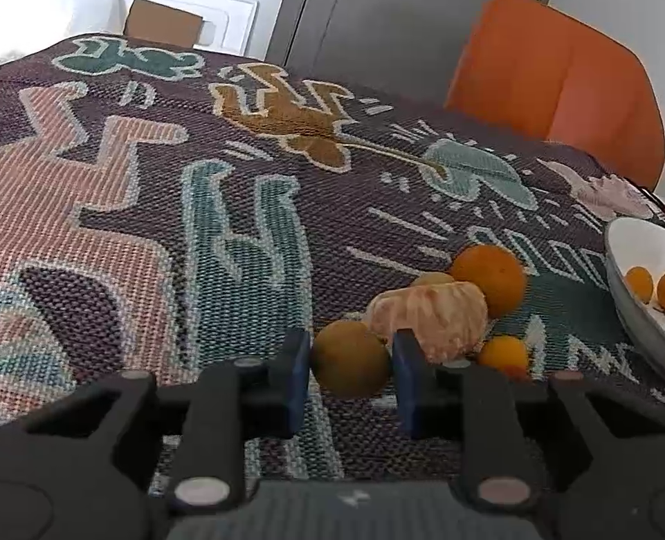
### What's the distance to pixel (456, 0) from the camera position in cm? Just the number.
153.7

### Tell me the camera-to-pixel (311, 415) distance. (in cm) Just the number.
19.8

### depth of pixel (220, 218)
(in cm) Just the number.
26.8

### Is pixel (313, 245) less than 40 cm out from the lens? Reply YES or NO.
YES

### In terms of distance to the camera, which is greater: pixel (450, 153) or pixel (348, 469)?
pixel (450, 153)

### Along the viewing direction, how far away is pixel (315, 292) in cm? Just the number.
25.1

